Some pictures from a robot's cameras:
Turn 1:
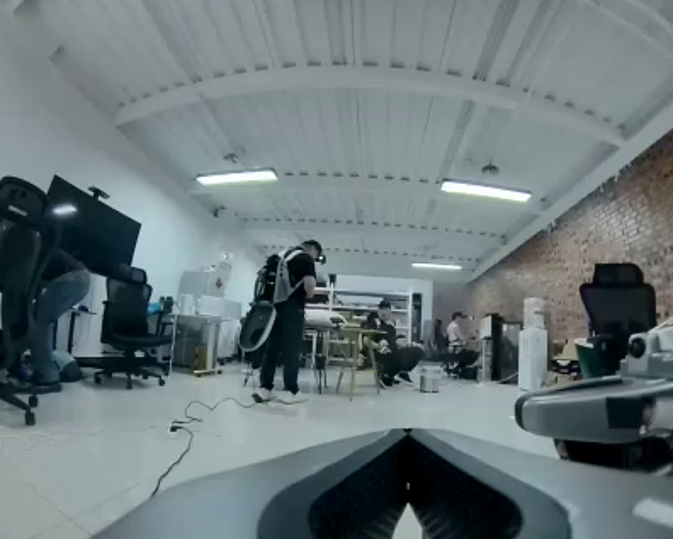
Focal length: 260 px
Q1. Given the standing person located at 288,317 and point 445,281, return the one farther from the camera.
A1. Point 445,281.

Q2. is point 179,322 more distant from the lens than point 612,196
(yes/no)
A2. Yes.

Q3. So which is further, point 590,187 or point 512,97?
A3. Point 590,187.

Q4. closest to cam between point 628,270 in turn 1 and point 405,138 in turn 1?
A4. Point 628,270 in turn 1.

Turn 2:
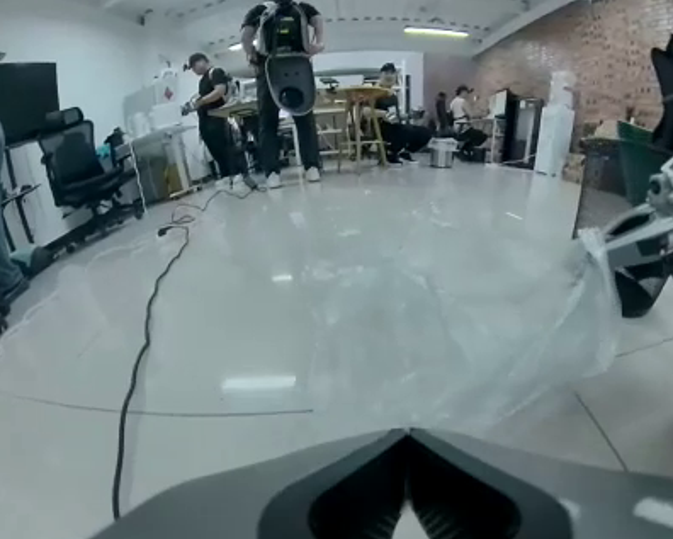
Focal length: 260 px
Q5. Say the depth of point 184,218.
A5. 1.50 meters.

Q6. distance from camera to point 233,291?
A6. 0.53 meters.

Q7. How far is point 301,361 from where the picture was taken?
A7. 0.32 meters.

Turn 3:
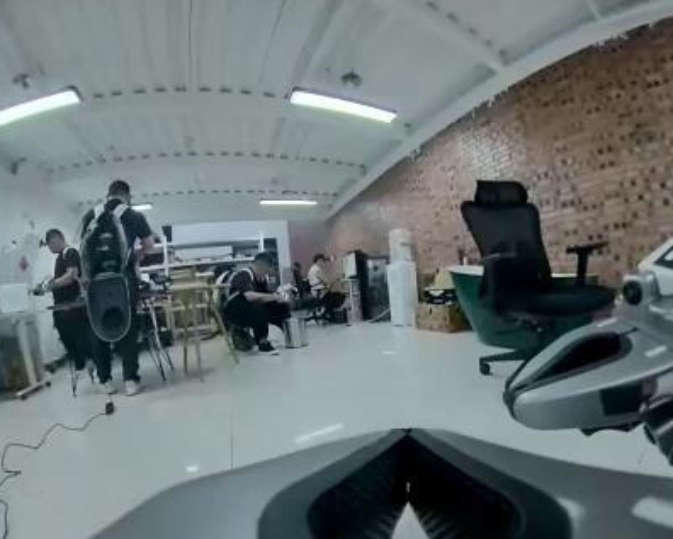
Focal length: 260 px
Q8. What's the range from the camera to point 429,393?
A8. 1.08 meters.

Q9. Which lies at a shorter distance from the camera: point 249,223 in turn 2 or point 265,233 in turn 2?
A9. Point 265,233 in turn 2.

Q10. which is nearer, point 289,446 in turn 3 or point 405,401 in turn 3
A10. Point 289,446 in turn 3.

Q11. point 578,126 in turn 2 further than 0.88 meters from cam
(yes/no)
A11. Yes.

